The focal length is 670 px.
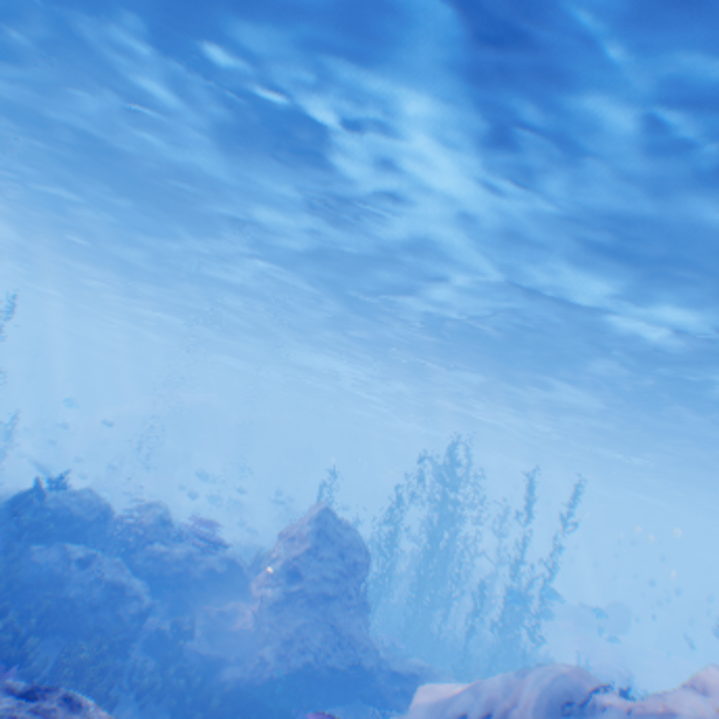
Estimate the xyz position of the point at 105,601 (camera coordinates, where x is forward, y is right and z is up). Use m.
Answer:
(12.62, -4.95, -4.70)

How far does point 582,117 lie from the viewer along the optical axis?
1226cm

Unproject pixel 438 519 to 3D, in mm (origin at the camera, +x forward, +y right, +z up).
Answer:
(24304, 2853, -5906)

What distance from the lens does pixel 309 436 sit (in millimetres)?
56042

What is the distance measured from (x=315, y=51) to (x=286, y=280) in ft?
50.1

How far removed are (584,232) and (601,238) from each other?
1.44 feet

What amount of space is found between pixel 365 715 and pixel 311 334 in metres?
23.4

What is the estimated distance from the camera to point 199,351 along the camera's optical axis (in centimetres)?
5469

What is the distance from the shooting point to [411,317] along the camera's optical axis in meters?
27.3

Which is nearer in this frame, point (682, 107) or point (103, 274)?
point (682, 107)

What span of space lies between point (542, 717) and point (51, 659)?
8.08 m

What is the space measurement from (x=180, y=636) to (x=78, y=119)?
46.6ft

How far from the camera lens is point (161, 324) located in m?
47.5

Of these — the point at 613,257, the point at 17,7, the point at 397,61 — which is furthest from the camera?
the point at 613,257

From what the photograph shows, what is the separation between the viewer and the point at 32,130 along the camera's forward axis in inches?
807

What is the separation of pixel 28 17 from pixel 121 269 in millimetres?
21275

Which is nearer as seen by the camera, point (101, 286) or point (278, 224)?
point (278, 224)

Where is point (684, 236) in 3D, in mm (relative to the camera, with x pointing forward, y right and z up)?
(15076, 7154, 2689)

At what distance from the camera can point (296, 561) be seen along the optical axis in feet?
46.5

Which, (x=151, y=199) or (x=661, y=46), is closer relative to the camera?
(x=661, y=46)

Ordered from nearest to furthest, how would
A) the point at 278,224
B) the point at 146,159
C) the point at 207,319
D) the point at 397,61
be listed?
1. the point at 397,61
2. the point at 146,159
3. the point at 278,224
4. the point at 207,319

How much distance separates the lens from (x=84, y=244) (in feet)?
106

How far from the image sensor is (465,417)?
151 ft
